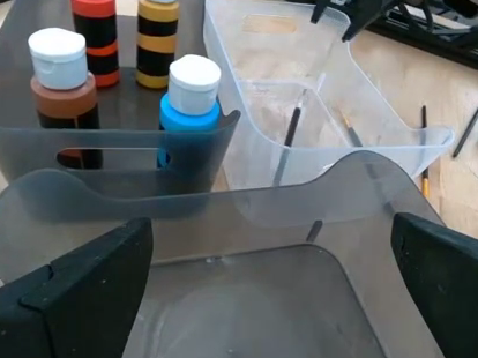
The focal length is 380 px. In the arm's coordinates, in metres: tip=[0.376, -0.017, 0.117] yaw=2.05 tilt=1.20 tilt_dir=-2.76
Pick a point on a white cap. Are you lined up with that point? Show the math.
White cap: pixel (54, 43)
Going straight down, the gripper lands: below the image
Gap right in the image ≈ -0.103 m
Gap up in the image ≈ 0.120 m
Image right, in the arm's axes = (cos(yaw), sin(yaw)) = (cos(2.05), sin(2.05)) = (-0.461, 0.887)
Image up, in the arm's axes = (-sin(yaw), cos(yaw)) = (-0.887, -0.461)
Move = gap right × image right + gap up × image up = -0.103 × (-0.461, 0.887) + 0.120 × (-0.887, -0.461) = (-0.059, -0.147) m
New position = tip + move = (0.376, -0.017) + (-0.059, -0.147) = (0.317, -0.164) m
Length of the move = √((-0.059)² + (-0.147)²) = 0.158 m
Lined up (within 0.02 m)? 0.158 ≥ 0.02, so no
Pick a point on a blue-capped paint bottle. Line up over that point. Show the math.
Blue-capped paint bottle: pixel (188, 107)
Going straight down, the gripper lands: below the image
Gap right in the image ≈ -0.028 m
Gap up in the image ≈ 0.106 m
Image right, in the arm's axes = (cos(yaw), sin(yaw)) = (cos(2.05), sin(2.05)) = (-0.461, 0.887)
Image up, in the arm's axes = (-sin(yaw), cos(yaw)) = (-0.887, -0.461)
Move = gap right × image right + gap up × image up = -0.028 × (-0.461, 0.887) + 0.106 × (-0.887, -0.461) = (-0.081, -0.074) m
New position = tip + move = (0.376, -0.017) + (-0.081, -0.074) = (0.295, -0.091) m
Length of the move = √((-0.081)² + (-0.074)²) = 0.110 m
Already lined up (within 0.02 m)? 0.110 ≥ 0.02, so no
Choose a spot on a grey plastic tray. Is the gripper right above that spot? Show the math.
Grey plastic tray: pixel (23, 146)
Going straight down, the gripper lands: below the image
Gap right in the image ≈ -0.109 m
Gap up in the image ≈ 0.081 m
Image right, in the arm's axes = (cos(yaw), sin(yaw)) = (cos(2.05), sin(2.05)) = (-0.461, 0.887)
Image up, in the arm's axes = (-sin(yaw), cos(yaw)) = (-0.887, -0.461)
Move = gap right × image right + gap up × image up = -0.109 × (-0.461, 0.887) + 0.081 × (-0.887, -0.461) = (-0.022, -0.134) m
New position = tip + move = (0.376, -0.017) + (-0.022, -0.134) = (0.354, -0.151) m
Length of the move = √((-0.022)² + (-0.134)²) = 0.136 m
Lined up (within 0.02 m)? 0.136 ≥ 0.02, so no
